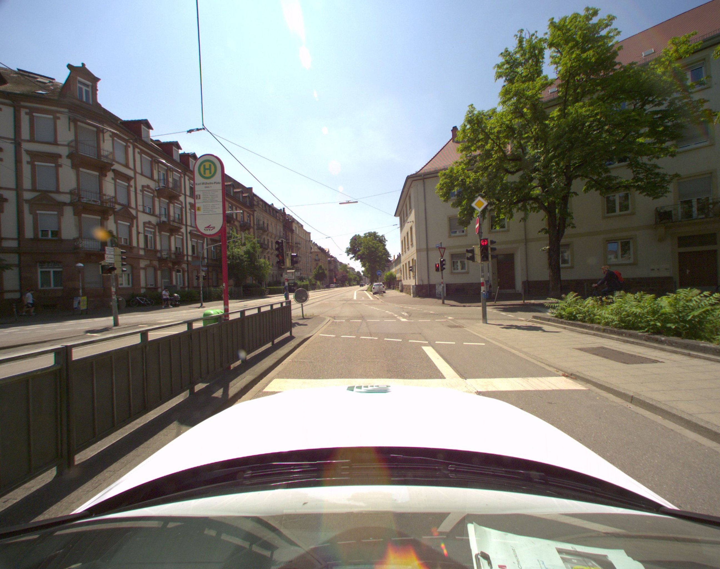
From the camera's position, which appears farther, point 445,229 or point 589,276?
point 445,229

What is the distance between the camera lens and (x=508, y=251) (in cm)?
2075

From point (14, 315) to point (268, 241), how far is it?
4137 cm

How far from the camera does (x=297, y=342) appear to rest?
6678 mm

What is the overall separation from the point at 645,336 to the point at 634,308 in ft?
3.70

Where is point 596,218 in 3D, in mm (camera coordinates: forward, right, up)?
(17478, 15017, 4116)

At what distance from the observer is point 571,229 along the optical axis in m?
18.2

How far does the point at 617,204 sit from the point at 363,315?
1768 centimetres

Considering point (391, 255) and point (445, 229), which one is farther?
point (391, 255)

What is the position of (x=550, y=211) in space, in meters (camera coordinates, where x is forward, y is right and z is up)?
(15.65, 10.78, 4.08)

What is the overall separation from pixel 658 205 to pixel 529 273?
7.47 m

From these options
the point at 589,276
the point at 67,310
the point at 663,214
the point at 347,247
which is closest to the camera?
the point at 663,214

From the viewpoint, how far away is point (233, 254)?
35.3 metres

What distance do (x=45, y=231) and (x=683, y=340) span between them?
112 ft

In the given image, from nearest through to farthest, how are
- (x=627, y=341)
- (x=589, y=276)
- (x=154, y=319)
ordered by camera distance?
(x=627, y=341) < (x=154, y=319) < (x=589, y=276)

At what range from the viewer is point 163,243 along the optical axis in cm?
2900

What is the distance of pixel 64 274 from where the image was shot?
20.6 m

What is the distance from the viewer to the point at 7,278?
19.4m

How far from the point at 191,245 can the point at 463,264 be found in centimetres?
3151

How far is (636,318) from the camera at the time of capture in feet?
20.6

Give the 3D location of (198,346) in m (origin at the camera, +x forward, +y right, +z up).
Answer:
(3.68, -2.28, -0.86)

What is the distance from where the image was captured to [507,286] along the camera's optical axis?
21.1 metres

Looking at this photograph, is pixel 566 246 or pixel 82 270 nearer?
pixel 566 246
